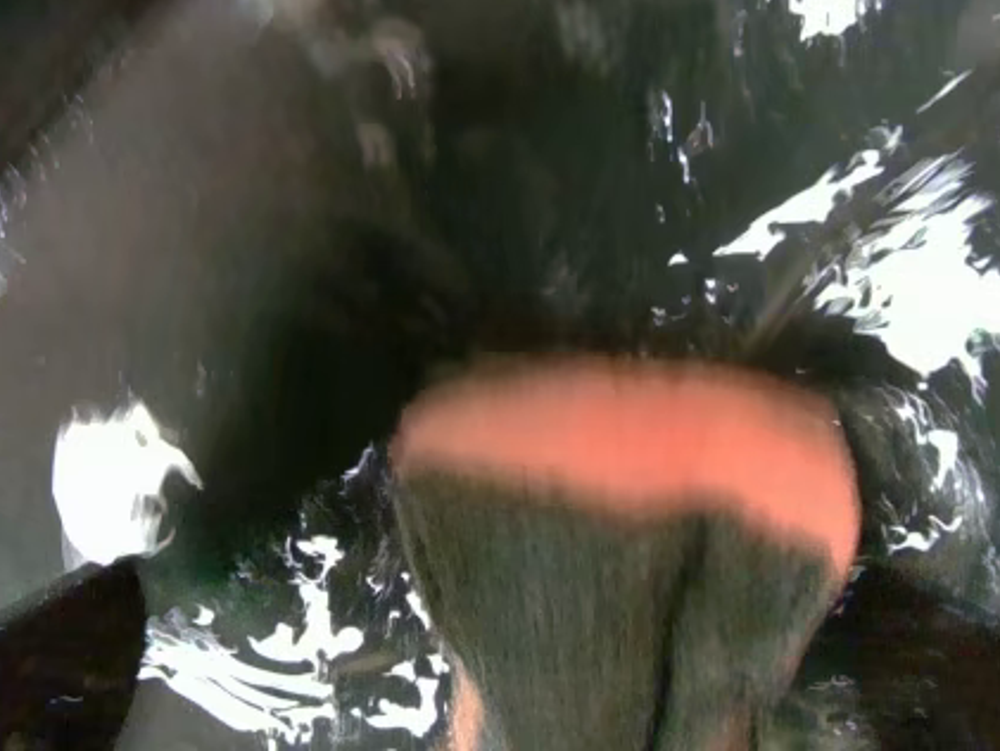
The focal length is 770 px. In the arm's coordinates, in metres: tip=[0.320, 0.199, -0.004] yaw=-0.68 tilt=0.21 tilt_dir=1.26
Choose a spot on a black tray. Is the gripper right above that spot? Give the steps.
Black tray: pixel (24, 203)
Spot straight below the gripper: (496, 598)
Offset right in the image ≈ -0.056 m
Offset up in the image ≈ 0.047 m
Image right, in the arm's axes = (cos(yaw), sin(yaw)) = (cos(-0.68), sin(-0.68)) = (0.778, -0.629)
Image up, in the arm's axes = (-sin(yaw), cos(yaw)) = (0.629, 0.778)
Move = offset right × image right + offset up × image up = -0.056 × (0.778, -0.629) + 0.047 × (0.629, 0.778) = (-0.014, 0.072) m
Goal = tip + move = (0.320, 0.199) + (-0.014, 0.072) = (0.306, 0.271) m
Length of the move = √((-0.014)² + 0.072²) = 0.073 m
Lined up (within 0.02 m)? 0.073 ≥ 0.02, so no
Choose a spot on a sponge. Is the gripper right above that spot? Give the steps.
Sponge: pixel (621, 455)
Spot straight below the gripper: (496, 598)
Offset right in the image ≈ 0.014 m
Offset up in the image ≈ 0.024 m
Image right, in the arm's axes = (cos(yaw), sin(yaw)) = (cos(-0.68), sin(-0.68)) = (0.778, -0.629)
Image up, in the arm's axes = (-sin(yaw), cos(yaw)) = (0.629, 0.778)
Move = offset right × image right + offset up × image up = 0.014 × (0.778, -0.629) + 0.024 × (0.629, 0.778) = (0.026, 0.010) m
Goal = tip + move = (0.320, 0.199) + (0.026, 0.010) = (0.346, 0.209) m
Length of the move = √(0.026² + 0.010²) = 0.028 m
Lined up (within 0.02 m)? 0.028 ≥ 0.02, so no
